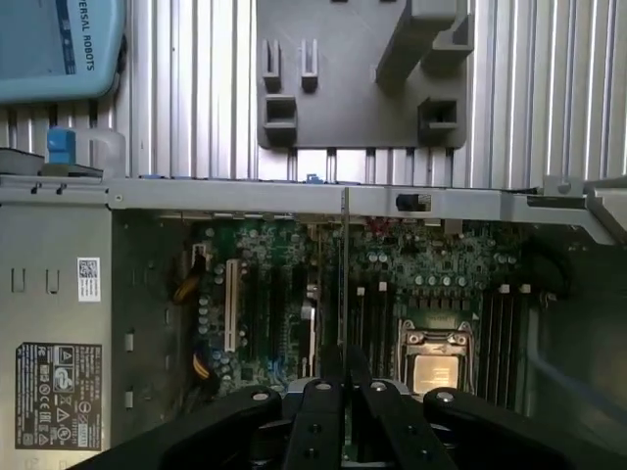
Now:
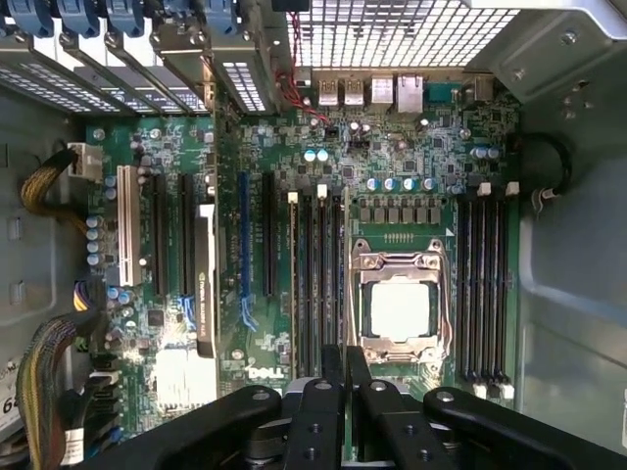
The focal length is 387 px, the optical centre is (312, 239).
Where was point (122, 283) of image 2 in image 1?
[226, 349]
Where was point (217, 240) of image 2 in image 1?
[317, 334]
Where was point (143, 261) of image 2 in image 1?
[242, 333]
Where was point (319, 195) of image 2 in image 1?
[381, 289]
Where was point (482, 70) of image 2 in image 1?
hidden
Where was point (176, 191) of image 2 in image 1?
[268, 278]
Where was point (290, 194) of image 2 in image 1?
[359, 288]
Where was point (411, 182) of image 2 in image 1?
[449, 279]
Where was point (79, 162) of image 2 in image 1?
[205, 262]
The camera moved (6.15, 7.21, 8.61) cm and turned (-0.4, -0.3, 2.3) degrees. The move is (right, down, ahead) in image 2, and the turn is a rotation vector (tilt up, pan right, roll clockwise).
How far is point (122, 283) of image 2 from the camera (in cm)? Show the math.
In image 1: (226, 349)
Lens distortion: small
Without the rotation = (226, 349) rotated by (0.4, 0.3, -2.3) degrees = (233, 349)
Disparity in x = 233 - 122 = 111 px
Pixels from centre = 233 - 312 = -79 px
Depth = (focal length * move right - pixels from centre * move ahead) / disparity = (387 * 6.15 - (-79) * 8.61) / 111 = (2380.05 - (-680.19)) / 111 = 3060.24 / 111 = 27.6 cm
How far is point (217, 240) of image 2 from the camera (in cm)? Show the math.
In image 1: (317, 334)
Lens distortion: small
Without the rotation = (317, 334) rotated by (0.4, 0.3, -2.3) degrees = (323, 331)
Disparity in x = 323 - 217 = 106 px
Pixels from centre = 323 - 312 = 11 px
Depth = (focal length * move right - pixels from centre * move ahead) / disparity = (387 * 6.15 - 11 * 8.61) / 106 = (2380.05 - 94.71) / 106 = 2285.34 / 106 = 21.6 cm
